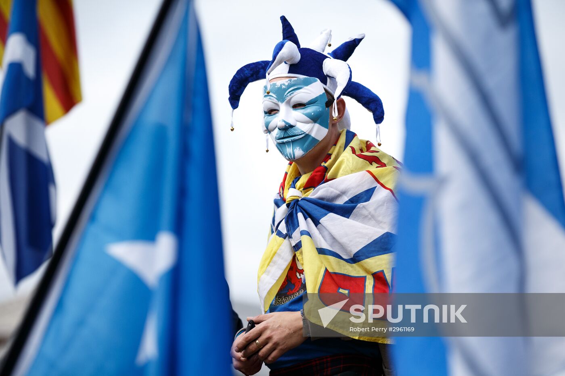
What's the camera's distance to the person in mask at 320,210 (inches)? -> Approx. 84.6 in
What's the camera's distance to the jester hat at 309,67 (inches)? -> Approx. 91.0 in
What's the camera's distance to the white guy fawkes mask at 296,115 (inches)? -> Approx. 88.8 in
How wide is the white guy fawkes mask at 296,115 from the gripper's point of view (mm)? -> Approx. 167 mm
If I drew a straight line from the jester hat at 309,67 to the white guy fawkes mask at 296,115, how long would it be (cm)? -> Approx. 14.7 cm
